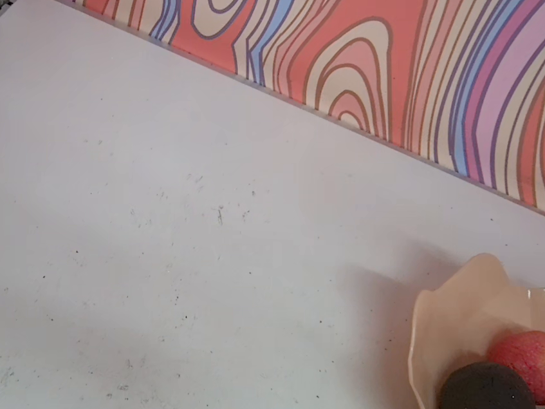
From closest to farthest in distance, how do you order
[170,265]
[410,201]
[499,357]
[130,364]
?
[130,364] < [170,265] < [499,357] < [410,201]

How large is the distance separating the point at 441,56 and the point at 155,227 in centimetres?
39.7

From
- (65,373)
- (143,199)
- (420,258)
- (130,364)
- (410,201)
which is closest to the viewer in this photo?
(65,373)

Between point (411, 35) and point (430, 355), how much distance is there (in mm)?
344

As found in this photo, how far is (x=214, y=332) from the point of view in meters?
0.348

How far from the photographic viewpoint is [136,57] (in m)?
0.519

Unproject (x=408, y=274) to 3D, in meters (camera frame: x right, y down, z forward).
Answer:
(0.130, 0.070, 0.491)

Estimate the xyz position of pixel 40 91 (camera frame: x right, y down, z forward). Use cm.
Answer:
(-24.2, -11.4, 42.1)

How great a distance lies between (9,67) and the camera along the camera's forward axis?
1.382 feet

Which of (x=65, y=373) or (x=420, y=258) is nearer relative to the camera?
(x=65, y=373)

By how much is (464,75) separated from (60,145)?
1.558 feet

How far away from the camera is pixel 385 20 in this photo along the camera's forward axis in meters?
0.570

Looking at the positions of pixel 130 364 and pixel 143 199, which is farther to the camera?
pixel 143 199

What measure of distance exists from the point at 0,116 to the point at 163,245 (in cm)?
20.1

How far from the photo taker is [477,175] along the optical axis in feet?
2.246

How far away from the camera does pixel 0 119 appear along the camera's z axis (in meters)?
0.377

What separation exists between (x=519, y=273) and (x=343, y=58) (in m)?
0.304

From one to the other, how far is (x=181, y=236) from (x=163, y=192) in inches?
1.95

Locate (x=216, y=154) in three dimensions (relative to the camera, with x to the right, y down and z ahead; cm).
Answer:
(-6.3, -5.0, 47.7)

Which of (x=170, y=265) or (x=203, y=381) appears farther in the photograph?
(x=170, y=265)

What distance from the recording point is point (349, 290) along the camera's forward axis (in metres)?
0.443

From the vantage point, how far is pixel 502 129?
644 mm

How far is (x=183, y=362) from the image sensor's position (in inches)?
12.61
